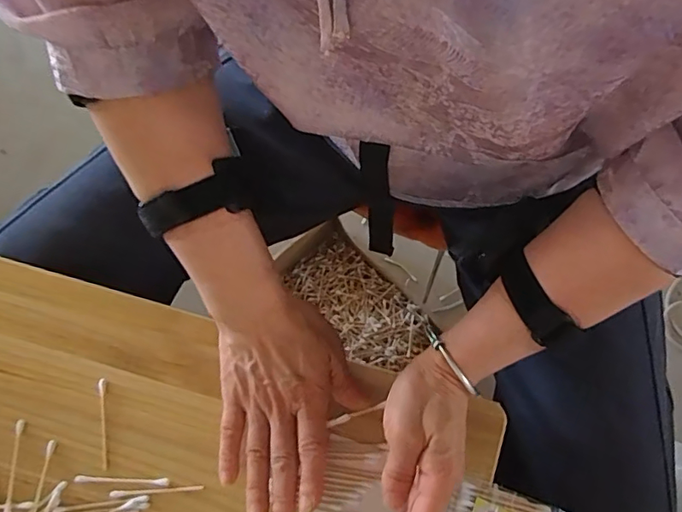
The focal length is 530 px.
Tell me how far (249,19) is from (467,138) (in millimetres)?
127

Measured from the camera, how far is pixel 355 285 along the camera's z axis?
3.052 feet

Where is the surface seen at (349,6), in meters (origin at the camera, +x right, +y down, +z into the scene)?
(0.005, -0.104, 0.231)

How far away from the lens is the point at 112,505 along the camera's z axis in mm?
408

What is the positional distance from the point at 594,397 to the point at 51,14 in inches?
17.99

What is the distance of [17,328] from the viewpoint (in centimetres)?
45.7

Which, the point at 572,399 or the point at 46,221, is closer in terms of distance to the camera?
the point at 572,399

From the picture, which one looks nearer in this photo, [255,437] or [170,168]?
[170,168]

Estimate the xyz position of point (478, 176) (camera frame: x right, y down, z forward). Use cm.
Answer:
(9.9, -5.6, 37.2)

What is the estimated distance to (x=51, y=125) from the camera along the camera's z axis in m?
1.085

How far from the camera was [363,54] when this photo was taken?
0.870ft

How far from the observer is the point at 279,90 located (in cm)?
30.3

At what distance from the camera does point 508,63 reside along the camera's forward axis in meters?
0.213

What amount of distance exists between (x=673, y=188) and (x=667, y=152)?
0.067 ft

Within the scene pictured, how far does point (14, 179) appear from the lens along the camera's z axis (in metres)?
1.059

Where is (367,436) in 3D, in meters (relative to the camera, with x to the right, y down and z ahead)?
(0.023, 0.141, 0.407)

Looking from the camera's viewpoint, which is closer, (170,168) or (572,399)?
(170,168)

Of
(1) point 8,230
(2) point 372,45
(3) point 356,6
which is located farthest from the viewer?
(1) point 8,230

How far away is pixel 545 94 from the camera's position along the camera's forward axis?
235mm

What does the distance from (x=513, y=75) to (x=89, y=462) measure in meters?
0.407

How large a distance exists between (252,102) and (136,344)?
219 mm

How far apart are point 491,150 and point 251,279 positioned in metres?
0.182

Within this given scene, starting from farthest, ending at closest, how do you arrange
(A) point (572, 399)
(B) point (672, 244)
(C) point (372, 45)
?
1. (A) point (572, 399)
2. (B) point (672, 244)
3. (C) point (372, 45)
